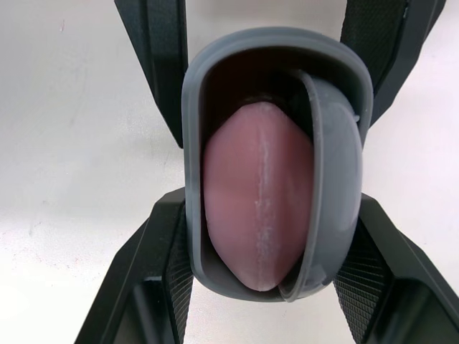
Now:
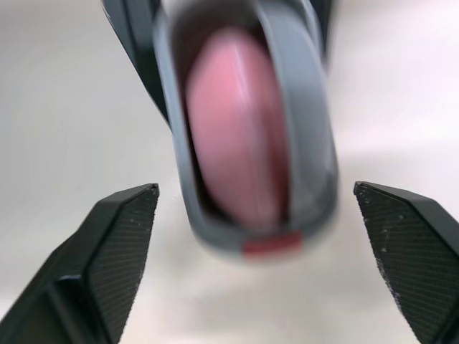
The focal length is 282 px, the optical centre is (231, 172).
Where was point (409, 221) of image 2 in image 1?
on the gripper
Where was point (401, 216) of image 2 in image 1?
on the gripper
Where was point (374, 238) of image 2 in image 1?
on the gripper
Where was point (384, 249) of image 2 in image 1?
on the gripper
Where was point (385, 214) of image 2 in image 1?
on the gripper
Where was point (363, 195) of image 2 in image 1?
on the gripper
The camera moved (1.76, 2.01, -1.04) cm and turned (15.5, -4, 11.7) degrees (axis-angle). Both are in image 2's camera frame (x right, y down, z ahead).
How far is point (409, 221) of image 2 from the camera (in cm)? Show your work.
Same point in image 1: it moves with the camera, so can't triangulate
Depth: about 7.2 cm
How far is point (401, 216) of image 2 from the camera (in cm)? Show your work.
Same point in image 1: it moves with the camera, so can't triangulate
Depth: about 7.5 cm
